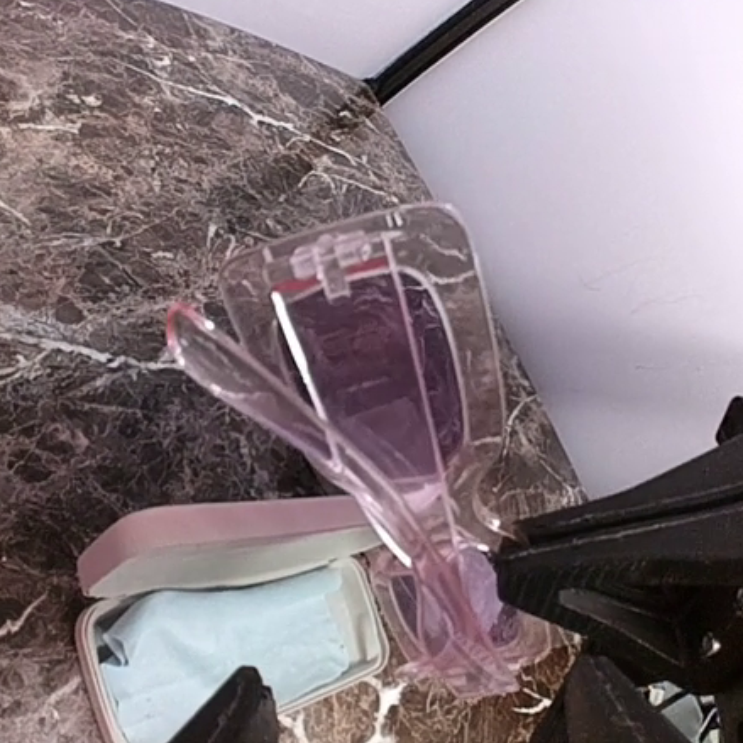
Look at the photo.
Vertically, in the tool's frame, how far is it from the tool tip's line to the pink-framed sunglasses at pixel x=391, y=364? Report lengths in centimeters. up: 5.1 centimeters
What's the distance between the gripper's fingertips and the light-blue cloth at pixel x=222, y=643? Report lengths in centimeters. about 18.0 centimeters
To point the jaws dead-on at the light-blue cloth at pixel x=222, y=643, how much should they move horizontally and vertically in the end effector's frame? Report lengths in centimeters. left: 8.8 centimeters, then down: 11.7 centimeters
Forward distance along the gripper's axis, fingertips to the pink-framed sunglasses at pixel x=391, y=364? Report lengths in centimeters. about 2.6 centimeters
